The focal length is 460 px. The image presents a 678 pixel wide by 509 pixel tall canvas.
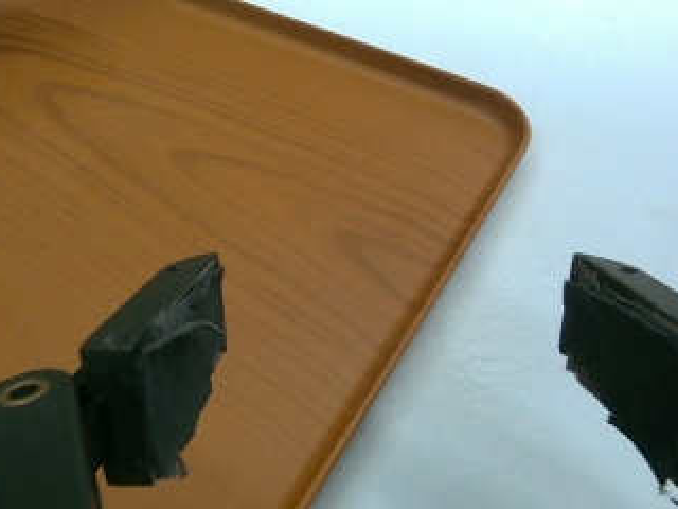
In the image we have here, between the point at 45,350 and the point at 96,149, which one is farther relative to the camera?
the point at 96,149

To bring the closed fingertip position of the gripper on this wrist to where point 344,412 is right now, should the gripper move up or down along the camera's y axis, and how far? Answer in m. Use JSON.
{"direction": "down", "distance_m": 0.050}

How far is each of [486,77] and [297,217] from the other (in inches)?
5.97

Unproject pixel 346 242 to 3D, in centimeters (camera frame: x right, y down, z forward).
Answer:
(0.3, -0.5, 20.5)

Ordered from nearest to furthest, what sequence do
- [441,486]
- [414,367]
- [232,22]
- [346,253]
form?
[441,486]
[414,367]
[346,253]
[232,22]

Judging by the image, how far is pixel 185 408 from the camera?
78mm

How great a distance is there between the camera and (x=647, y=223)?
210 millimetres

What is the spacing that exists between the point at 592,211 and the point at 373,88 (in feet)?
0.441

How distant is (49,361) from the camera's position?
0.586ft

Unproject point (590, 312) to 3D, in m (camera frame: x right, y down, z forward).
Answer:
(0.047, 0.011, 0.084)

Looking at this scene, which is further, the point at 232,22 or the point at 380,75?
the point at 232,22

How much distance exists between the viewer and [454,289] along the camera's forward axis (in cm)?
19.4

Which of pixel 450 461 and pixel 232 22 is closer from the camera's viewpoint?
pixel 450 461

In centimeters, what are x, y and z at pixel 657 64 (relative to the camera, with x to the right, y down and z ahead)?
(19.9, -11.8, 27.8)

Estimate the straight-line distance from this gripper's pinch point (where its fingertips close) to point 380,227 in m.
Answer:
0.100

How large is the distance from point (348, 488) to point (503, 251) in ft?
0.386

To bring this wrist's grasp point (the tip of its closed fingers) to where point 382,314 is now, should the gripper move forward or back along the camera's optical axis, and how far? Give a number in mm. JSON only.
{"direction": "forward", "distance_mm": 74}

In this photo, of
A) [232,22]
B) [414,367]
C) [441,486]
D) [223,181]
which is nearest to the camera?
[441,486]

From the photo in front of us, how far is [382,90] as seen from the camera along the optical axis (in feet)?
0.862

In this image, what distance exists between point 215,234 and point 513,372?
0.139 m

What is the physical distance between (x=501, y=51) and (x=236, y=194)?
0.632 feet

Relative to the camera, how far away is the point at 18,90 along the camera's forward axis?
271mm

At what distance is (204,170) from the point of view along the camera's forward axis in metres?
0.232

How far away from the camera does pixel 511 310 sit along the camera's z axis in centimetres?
18.7

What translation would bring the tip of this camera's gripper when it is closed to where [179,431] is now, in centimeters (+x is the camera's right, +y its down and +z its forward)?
(-3.8, 2.3, -3.6)

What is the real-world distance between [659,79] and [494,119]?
0.118 meters

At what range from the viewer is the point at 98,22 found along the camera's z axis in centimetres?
30.9
